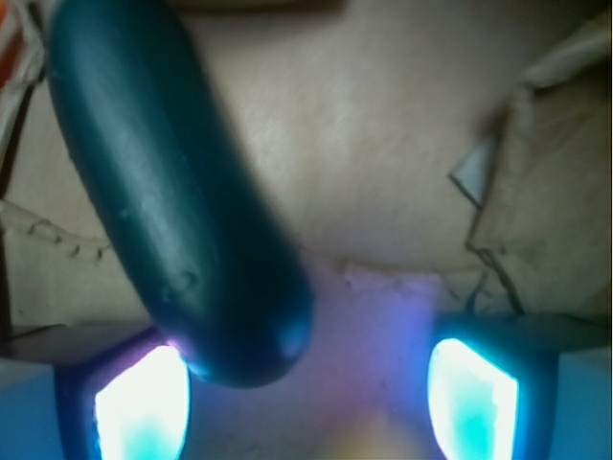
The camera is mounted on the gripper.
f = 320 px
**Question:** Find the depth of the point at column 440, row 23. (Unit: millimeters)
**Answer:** I'd estimate 57 millimeters.

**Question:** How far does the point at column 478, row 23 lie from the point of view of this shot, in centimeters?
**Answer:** The depth is 5.6 centimeters.

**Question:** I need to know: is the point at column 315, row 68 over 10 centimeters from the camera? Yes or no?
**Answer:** No.

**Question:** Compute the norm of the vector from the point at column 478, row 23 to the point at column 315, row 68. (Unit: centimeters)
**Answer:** ~3.2 centimeters

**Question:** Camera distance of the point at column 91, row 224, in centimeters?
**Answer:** It's 6.6 centimeters away.

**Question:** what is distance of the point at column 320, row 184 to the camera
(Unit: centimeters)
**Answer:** The camera is 6.2 centimeters from the point at column 320, row 184.

